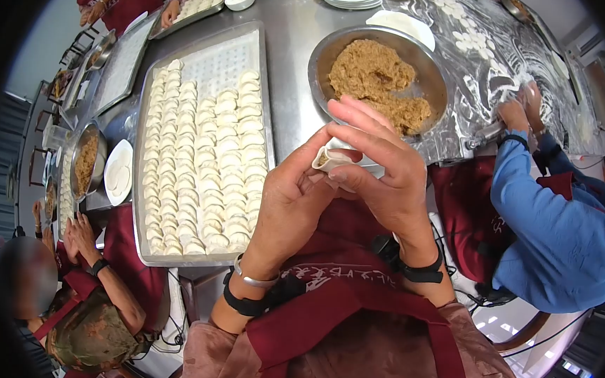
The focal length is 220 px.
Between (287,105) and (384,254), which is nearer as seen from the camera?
(384,254)

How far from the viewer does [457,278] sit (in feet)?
1.58

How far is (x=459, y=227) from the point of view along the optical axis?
1.458 ft

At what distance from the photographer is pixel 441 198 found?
508mm

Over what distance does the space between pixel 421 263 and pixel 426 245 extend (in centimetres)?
3.2

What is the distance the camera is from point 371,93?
33.4 centimetres

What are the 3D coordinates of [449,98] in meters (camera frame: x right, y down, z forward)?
(0.290, -0.184, 0.330)

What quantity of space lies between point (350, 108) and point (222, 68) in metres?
0.45

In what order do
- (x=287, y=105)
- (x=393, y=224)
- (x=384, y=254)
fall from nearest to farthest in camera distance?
(x=393, y=224), (x=384, y=254), (x=287, y=105)

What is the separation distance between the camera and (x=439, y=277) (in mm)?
223

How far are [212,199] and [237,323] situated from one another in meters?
0.26

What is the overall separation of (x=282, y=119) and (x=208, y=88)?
0.758 ft

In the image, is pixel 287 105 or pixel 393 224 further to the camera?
pixel 287 105

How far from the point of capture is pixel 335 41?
0.37m

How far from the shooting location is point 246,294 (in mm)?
221

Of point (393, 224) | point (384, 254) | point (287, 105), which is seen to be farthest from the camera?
point (287, 105)

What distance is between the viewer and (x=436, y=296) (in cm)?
23.8

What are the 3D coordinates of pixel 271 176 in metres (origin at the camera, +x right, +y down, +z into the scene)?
(-0.028, -0.011, 0.192)

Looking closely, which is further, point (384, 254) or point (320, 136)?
point (384, 254)

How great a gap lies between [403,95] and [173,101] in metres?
0.58

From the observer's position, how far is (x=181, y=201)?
1.435ft

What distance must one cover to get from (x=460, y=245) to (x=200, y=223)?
0.64 meters

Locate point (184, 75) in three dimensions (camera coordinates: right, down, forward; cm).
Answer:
(-34.6, -32.7, 49.2)
